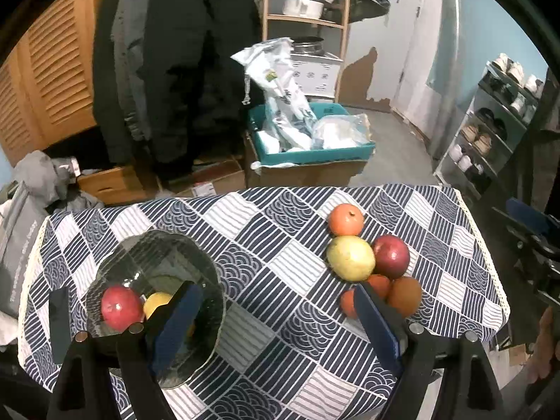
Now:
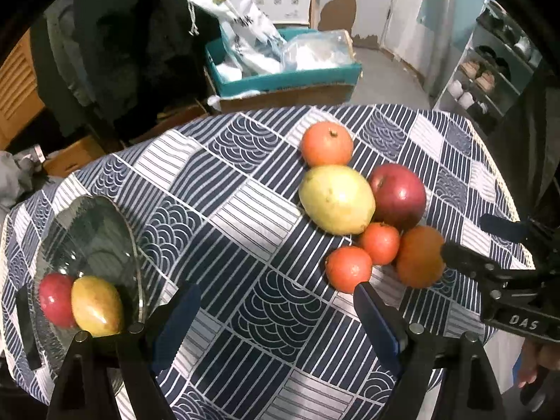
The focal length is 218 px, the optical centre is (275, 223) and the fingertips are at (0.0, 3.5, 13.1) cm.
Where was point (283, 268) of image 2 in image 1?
[313, 301]
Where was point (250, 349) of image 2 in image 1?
[291, 351]
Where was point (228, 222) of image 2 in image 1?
[280, 268]
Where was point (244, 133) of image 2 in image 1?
[289, 205]
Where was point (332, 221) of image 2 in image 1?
[347, 272]
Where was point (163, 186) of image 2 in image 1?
[229, 236]
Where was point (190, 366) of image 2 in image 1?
[246, 362]
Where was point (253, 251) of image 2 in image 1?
[295, 288]
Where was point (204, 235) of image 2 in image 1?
[264, 275]
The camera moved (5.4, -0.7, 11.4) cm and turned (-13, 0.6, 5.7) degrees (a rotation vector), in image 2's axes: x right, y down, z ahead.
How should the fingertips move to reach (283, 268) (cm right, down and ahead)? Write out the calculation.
In image 1: (313, 301)
Lens distortion: too large to triangulate
Depth ≈ 21.0 cm
Right of the camera ≈ 0.7 cm
Down from the camera ≈ 4.5 cm
Offset = (right, down, depth) - fingertips = (0.7, 4.5, 21.0) - (0.0, 3.5, 13.1) = (0.7, 1.0, 7.9) cm
Between the fingers? no
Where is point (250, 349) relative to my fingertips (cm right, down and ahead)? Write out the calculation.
In image 1: (291, 351)
Lens distortion: too large to triangulate
Depth ≈ 16.8 cm
Right of the camera ≈ -2.2 cm
Down from the camera ≈ 11.1 cm
Offset = (right, down, depth) - fingertips = (-2.2, 11.1, 16.8) - (0.0, 3.5, 13.1) = (-2.2, 7.6, 3.7) cm
Between the fingers? no
